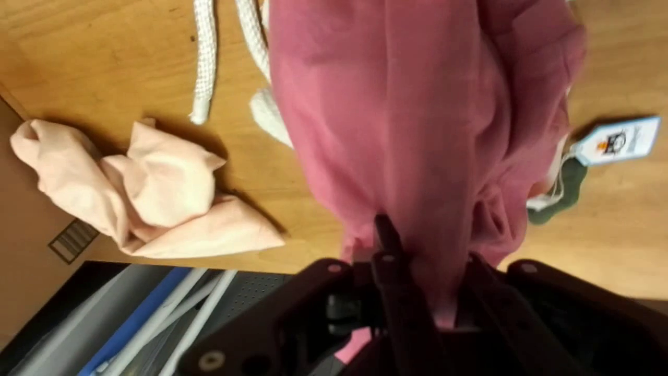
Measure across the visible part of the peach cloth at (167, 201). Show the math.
Real size ≈ 29.7 cm
Edges: (26, 122), (252, 250)
Size in pixels = √((252 - 26)² + (250 - 122)²) = 260 px
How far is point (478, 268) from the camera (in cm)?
12.3
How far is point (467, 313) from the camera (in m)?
0.11
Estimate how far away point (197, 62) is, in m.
0.33
